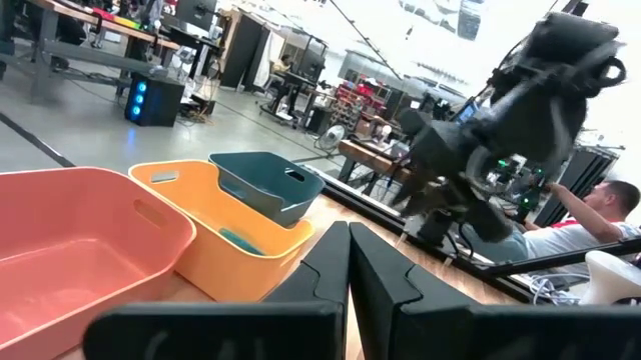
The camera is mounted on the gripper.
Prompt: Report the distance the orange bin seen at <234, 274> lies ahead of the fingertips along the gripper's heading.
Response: about 16.6 cm

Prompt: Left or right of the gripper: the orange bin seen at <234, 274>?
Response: left

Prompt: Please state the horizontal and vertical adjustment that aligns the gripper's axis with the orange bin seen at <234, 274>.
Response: left 9.5 cm, down 13.3 cm

